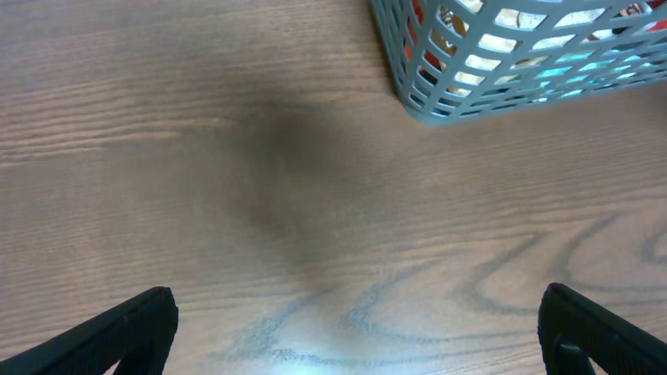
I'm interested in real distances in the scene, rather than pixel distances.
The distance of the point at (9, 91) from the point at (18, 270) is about 19.1 cm.
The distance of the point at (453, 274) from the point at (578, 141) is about 21.4 cm.
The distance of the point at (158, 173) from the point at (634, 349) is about 36.8 cm.
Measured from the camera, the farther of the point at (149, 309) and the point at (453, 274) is the point at (453, 274).
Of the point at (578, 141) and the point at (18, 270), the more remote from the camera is the point at (578, 141).
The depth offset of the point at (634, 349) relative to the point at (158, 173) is -28.1 cm.
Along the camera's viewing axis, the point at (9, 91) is 35.6 cm out.
